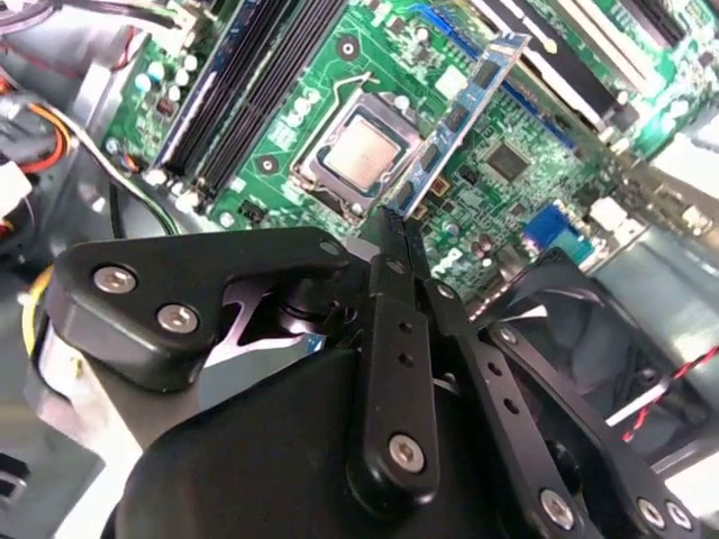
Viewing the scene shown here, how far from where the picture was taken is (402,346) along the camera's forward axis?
8.9 centimetres

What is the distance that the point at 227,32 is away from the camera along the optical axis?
7.43 inches

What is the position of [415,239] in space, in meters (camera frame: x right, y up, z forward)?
(0.020, 0.009, 0.158)

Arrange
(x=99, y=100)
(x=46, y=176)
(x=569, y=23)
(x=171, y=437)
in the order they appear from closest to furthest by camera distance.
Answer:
1. (x=171, y=437)
2. (x=569, y=23)
3. (x=99, y=100)
4. (x=46, y=176)

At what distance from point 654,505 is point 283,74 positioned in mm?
220

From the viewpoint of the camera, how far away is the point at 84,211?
27.5 centimetres

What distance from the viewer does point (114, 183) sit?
0.254 m

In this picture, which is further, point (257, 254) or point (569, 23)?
point (569, 23)

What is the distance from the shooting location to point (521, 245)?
0.271 meters

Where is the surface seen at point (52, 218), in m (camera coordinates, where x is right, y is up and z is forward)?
(-0.193, 0.030, 0.278)

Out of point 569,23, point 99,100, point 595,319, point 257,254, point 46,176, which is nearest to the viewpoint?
point 257,254

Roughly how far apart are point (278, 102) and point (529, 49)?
0.126 m

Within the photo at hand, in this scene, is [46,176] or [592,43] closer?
[592,43]

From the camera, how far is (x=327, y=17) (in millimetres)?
211

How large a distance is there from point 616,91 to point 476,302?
0.142m

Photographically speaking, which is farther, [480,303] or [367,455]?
[480,303]

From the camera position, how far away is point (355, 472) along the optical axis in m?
0.063

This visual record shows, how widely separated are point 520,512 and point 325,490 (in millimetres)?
29

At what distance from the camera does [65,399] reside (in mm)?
81

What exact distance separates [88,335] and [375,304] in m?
0.055

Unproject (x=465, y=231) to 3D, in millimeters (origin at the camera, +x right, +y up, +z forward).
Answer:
(65, 20, 268)

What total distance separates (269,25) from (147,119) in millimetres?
84

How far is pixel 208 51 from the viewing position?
219 mm
